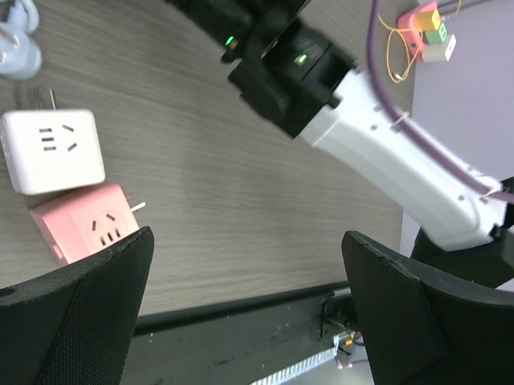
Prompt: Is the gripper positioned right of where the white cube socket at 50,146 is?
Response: Yes.

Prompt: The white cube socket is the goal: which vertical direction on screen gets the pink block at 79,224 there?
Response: Up.

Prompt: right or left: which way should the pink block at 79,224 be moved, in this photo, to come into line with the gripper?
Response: Right.

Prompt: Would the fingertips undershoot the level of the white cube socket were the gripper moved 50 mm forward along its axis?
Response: Yes.

